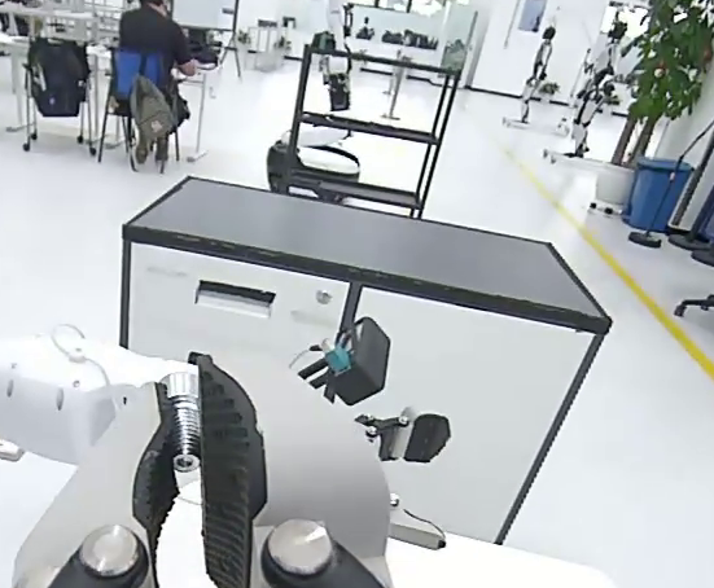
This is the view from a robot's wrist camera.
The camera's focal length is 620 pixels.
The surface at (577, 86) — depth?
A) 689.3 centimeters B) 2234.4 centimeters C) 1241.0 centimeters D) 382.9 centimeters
A)
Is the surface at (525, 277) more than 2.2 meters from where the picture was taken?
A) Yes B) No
B)
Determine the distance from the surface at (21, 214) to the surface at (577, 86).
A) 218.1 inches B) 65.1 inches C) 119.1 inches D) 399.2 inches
A)
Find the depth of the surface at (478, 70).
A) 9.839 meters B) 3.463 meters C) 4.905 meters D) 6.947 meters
D)
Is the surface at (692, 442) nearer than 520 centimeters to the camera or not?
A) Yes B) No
A)
